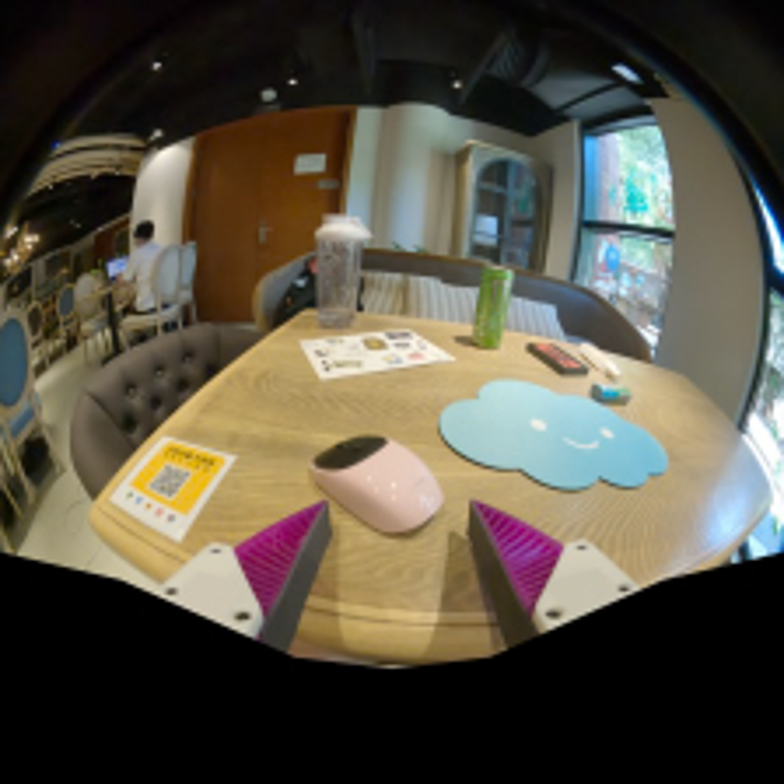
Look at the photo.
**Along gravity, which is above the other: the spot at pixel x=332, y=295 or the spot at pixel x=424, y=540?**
spot at pixel x=332, y=295

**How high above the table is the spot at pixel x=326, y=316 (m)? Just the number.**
0.025

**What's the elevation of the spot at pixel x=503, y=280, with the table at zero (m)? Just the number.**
0.132

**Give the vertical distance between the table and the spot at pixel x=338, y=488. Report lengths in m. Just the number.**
0.016

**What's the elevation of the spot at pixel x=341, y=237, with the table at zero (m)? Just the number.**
0.178

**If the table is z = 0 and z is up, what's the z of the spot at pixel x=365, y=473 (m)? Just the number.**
0.029

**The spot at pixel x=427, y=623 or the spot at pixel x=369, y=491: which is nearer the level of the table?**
spot at pixel x=427, y=623

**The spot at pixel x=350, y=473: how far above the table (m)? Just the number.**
0.028

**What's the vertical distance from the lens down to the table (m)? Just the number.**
0.180

